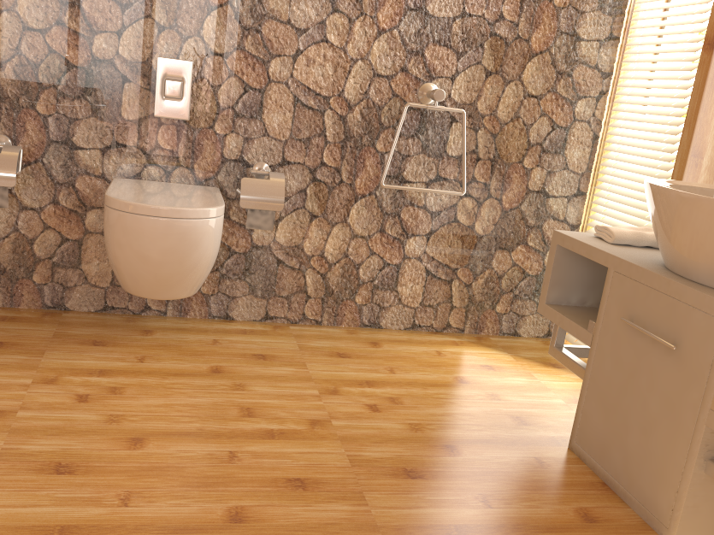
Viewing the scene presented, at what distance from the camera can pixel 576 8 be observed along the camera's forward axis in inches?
113

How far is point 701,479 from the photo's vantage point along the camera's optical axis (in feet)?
5.55

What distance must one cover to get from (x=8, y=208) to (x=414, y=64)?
152 cm

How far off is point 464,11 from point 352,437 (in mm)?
1611

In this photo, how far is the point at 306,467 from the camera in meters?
1.85

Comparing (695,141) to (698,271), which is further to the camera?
(695,141)

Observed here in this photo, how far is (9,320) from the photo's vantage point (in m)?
2.57

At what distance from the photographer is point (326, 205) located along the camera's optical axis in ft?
9.31

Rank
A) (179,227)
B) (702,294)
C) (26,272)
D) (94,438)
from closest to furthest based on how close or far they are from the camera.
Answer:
1. (702,294)
2. (94,438)
3. (179,227)
4. (26,272)

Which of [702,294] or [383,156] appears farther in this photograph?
[383,156]

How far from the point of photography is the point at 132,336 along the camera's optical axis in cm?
258

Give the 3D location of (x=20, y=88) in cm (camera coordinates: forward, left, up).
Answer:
(250, 112, 60)

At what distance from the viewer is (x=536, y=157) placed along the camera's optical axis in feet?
9.77

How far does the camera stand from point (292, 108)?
2.72 metres

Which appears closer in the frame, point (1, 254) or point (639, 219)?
point (1, 254)

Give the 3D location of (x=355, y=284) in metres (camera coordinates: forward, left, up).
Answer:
(2.94, 0.01, -0.07)

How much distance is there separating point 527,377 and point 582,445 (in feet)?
2.03

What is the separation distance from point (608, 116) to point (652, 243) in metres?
0.95

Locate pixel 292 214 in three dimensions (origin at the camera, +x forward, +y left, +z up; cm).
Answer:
(282, 24, 19)

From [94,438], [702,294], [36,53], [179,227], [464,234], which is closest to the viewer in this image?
[702,294]

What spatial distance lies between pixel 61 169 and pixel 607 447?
195cm

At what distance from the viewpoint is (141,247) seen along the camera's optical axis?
2.25m

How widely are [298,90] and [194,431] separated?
1317 mm
